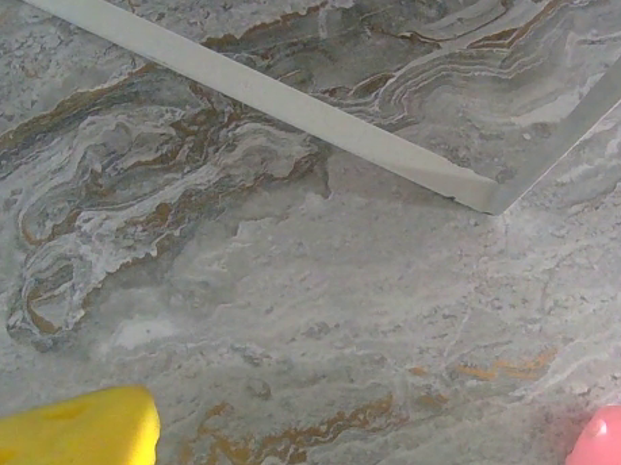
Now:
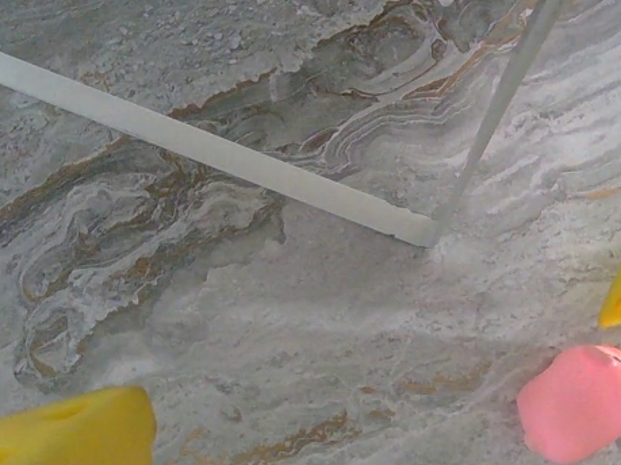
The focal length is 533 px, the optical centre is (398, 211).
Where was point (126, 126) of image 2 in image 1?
[152, 52]
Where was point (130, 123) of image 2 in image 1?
[157, 49]
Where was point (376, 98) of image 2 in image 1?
[438, 44]
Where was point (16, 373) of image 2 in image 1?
[9, 327]
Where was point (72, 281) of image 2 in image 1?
[80, 225]
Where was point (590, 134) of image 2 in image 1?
out of view
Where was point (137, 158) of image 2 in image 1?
[163, 90]
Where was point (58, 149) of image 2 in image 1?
[72, 73]
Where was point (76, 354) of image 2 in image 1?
[81, 310]
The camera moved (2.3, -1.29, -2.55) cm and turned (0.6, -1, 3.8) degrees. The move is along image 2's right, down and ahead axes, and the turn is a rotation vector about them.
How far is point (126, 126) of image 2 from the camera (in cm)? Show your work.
Same point in image 1: (152, 52)
Lens distortion: small
With the camera's turn undone = (152, 52) rotated by (-0.6, 1, -3.8) degrees = (154, 75)
Shift in y = 75 - 126 = -51 px
Pixels from centre = 75 - 211 = -136 px
Depth = (focal length * move down - pixels from centre * move ahead) / shift = (533 * (-1.29) - (-136) * (-2.55)) / (-51) = (-687.57 - 346.8) / (-51) = -1034.37 / (-51) = 20.3 cm
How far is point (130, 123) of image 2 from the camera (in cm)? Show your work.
Same point in image 1: (157, 49)
Lens distortion: small
With the camera's turn undone = (157, 49) rotated by (-0.6, 1, -3.8) degrees = (159, 72)
Shift in y = 72 - 123 = -51 px
Pixels from centre = 72 - 211 = -139 px
Depth = (focal length * move down - pixels from centre * move ahead) / shift = (533 * (-1.29) - (-139) * (-2.55)) / (-51) = (-687.57 - 354.45) / (-51) = -1042.02 / (-51) = 20.4 cm
